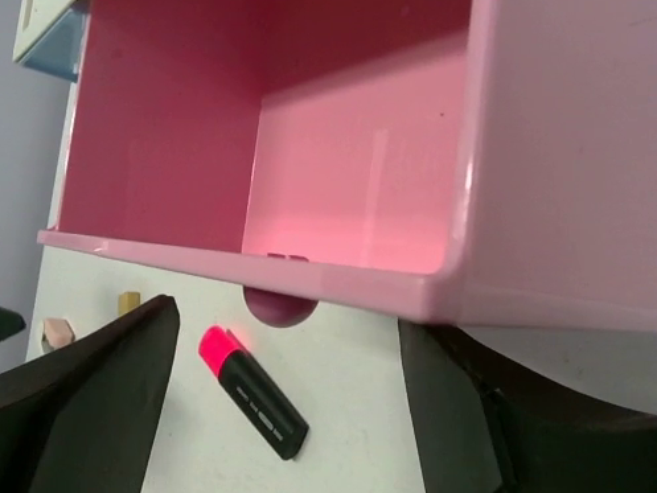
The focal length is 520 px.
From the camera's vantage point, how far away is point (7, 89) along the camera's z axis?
74.2 centimetres

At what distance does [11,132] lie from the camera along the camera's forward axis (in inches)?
29.56

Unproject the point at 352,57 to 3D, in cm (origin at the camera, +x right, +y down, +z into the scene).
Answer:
(0.8, -6.2, 17.0)

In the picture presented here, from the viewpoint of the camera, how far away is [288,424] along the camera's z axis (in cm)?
28.2

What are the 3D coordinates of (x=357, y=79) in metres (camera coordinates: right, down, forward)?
(0.009, -0.053, 0.167)

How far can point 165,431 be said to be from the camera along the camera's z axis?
40.2 centimetres

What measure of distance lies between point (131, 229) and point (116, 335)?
0.074m

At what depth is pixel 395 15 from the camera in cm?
15.7

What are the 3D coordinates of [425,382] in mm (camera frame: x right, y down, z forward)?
(23, 32, 123)

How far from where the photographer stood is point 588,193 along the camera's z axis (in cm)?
7.1

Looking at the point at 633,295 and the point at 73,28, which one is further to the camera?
the point at 73,28

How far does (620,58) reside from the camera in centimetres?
7.6

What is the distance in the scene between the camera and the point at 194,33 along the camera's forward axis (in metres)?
0.186

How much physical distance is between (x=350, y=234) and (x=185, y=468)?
0.290 m

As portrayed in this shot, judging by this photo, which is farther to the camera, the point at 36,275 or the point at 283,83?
the point at 36,275

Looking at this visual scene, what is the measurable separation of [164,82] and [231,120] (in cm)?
2.9

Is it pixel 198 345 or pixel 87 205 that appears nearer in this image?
pixel 87 205

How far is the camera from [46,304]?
70.6cm

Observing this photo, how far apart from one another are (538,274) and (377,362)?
0.654 feet

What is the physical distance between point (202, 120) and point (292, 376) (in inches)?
6.53

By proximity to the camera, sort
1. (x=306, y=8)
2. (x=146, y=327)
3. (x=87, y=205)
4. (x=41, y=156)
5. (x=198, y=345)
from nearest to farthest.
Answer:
1. (x=146, y=327)
2. (x=87, y=205)
3. (x=306, y=8)
4. (x=198, y=345)
5. (x=41, y=156)

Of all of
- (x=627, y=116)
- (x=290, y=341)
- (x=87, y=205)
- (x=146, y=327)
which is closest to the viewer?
(x=627, y=116)

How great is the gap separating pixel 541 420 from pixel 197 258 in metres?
0.054
